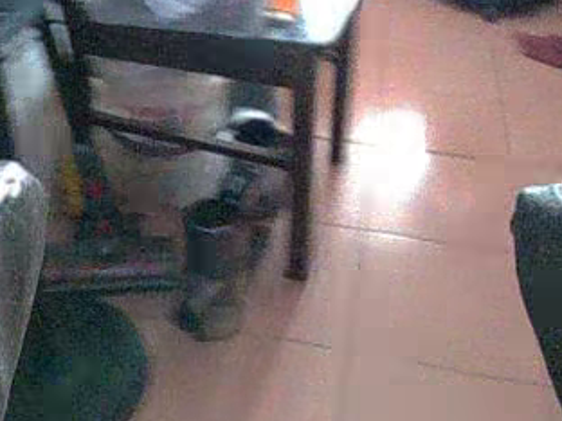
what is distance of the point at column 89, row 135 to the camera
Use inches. 41.0
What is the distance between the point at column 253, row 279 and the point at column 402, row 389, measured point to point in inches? 11.0
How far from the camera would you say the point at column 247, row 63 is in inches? 35.9
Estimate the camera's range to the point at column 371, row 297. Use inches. 44.3
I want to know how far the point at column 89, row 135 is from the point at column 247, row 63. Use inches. 11.1
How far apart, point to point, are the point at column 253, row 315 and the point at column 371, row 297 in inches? 7.2
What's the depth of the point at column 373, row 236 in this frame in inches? 48.4
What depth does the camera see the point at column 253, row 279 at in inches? 44.9
